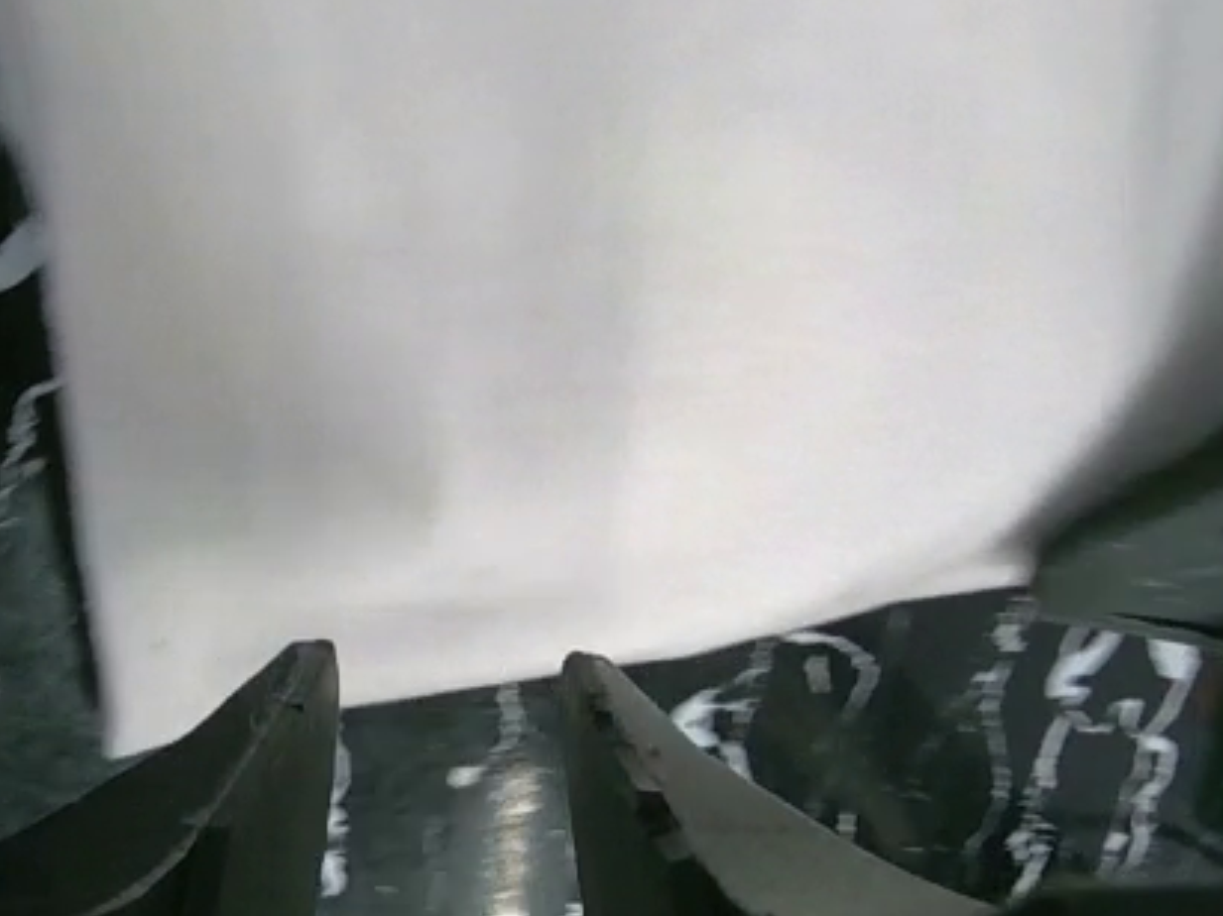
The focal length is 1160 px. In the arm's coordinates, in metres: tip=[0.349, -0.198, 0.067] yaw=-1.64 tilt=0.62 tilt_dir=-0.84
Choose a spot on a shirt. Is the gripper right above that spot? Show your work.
Shirt: at (638, 221)
Going straight down, the gripper lands at: (322, 537)
Error right in the image ≈ 0.045 m
Error up in the image ≈ 0.050 m
Image right, in the arm's axes = (cos(yaw), sin(yaw)) = (cos(-1.64), sin(-1.64)) = (-0.069, -0.998)
Image up, in the arm's axes = (-sin(yaw), cos(yaw)) = (0.998, -0.069)
Move = error right × image right + error up × image up = 0.045 × (-0.069, -0.998) + 0.050 × (0.998, -0.069) = (0.047, -0.048) m
New position = tip + move = (0.349, -0.198) + (0.047, -0.048) = (0.396, -0.246) m
Distance to move = √(0.047² + (-0.048)²) = 0.067 m
Lined up (within 0.02 m)? 0.067 ≥ 0.02, so no
